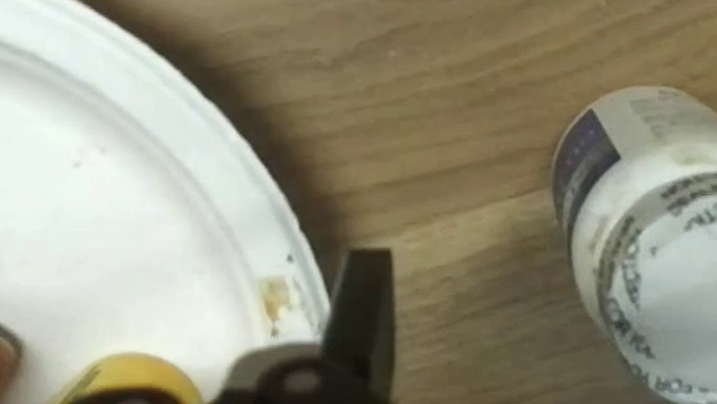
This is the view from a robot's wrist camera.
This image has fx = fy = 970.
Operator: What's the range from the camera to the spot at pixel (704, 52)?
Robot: 0.227 m
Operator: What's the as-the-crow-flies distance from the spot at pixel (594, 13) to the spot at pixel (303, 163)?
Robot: 0.082 m
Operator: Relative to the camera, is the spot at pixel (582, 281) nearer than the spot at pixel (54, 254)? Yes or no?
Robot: yes
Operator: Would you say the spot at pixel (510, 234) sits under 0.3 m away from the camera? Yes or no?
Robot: yes
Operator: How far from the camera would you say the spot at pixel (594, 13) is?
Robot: 0.227 m
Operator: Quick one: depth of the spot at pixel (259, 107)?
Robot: 0.244 m
